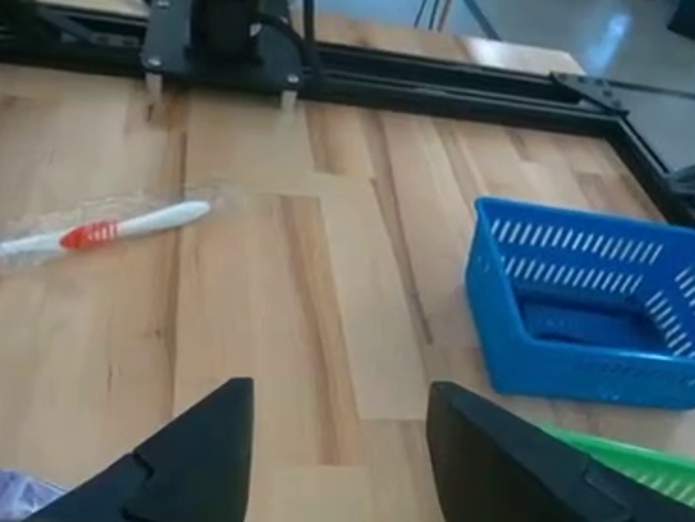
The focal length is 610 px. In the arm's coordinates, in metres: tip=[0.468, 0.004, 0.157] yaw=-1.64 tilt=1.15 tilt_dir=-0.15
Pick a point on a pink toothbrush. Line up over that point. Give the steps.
Pink toothbrush: at (57, 244)
Spot straight below the gripper: below the picture
Error right in the picture: about -0.120 m
Error up in the picture: about 0.199 m
Picture right, in the arm's axes = (cos(yaw), sin(yaw)) = (cos(-1.64), sin(-1.64)) = (-0.069, -0.998)
Picture up, in the arm's axes = (-sin(yaw), cos(yaw)) = (0.998, -0.069)
Move = error right * picture right + error up * picture up = -0.120 * (-0.069, -0.998) + 0.199 * (0.998, -0.069) = (0.207, 0.106) m
Goal = tip + move = (0.468, 0.004) + (0.207, 0.106) = (0.675, 0.110) m
Length of the move = sqrt(0.207^2 + 0.106^2) = 0.233 m
Lined up to begin with (within 0.02 m)? 0.233 >= 0.02, so no
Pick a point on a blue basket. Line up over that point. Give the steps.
Blue basket: at (618, 308)
Spot straight below the gripper: below the picture
Error right in the picture: about 0.230 m
Error up in the picture: about 0.210 m
Picture right, in the arm's axes = (cos(yaw), sin(yaw)) = (cos(-1.64), sin(-1.64)) = (-0.069, -0.998)
Picture up, in the arm's axes = (-sin(yaw), cos(yaw)) = (0.998, -0.069)
Move = error right * picture right + error up * picture up = 0.230 * (-0.069, -0.998) + 0.210 * (0.998, -0.069) = (0.194, -0.244) m
Goal = tip + move = (0.468, 0.004) + (0.194, -0.244) = (0.662, -0.240) m
Length of the move = sqrt(0.194^2 + (-0.244)^2) = 0.312 m
Lined up to begin with (within 0.02 m)? 0.312 >= 0.02, so no
